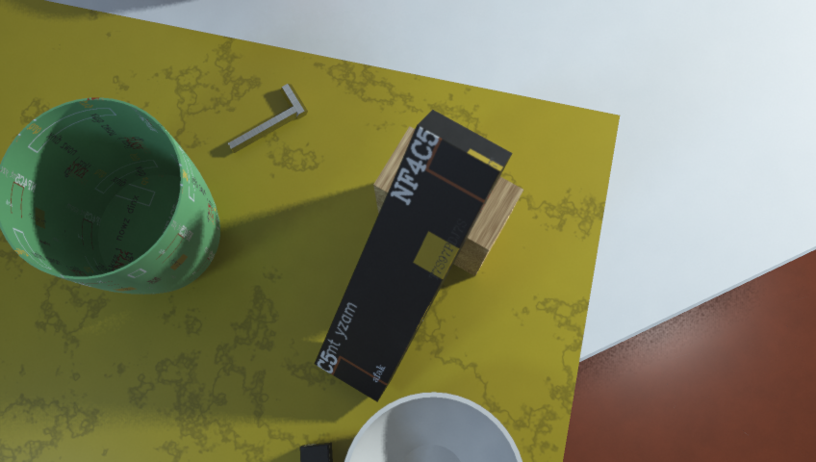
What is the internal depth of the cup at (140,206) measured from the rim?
11.1 cm
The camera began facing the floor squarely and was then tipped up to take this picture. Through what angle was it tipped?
12 deg
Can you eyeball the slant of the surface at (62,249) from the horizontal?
86 deg
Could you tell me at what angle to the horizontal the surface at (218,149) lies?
0 deg
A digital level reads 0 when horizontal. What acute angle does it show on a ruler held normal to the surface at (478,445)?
44 deg
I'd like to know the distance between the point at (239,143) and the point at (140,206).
7.6 cm
